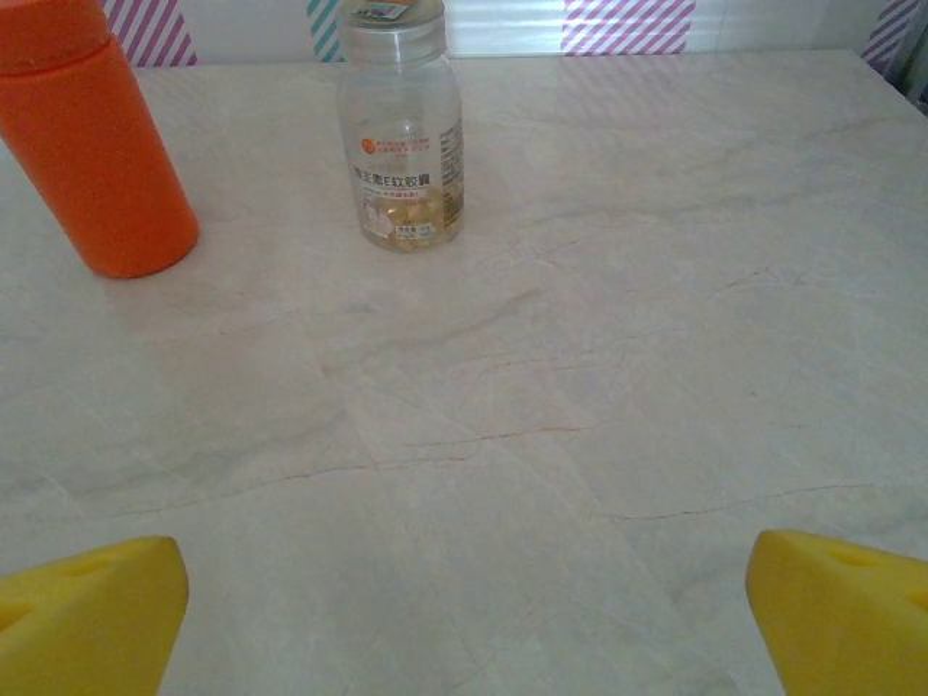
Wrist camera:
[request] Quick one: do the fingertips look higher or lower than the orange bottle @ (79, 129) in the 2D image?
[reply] lower
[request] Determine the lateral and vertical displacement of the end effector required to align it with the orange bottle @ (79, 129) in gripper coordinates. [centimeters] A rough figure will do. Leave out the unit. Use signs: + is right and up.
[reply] -14, 5
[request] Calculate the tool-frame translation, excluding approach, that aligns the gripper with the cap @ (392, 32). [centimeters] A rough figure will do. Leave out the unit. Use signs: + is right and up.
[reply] -2, 8
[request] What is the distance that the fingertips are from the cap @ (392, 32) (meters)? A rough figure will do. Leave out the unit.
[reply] 0.18
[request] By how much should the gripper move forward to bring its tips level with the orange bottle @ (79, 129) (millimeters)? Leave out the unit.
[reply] 151
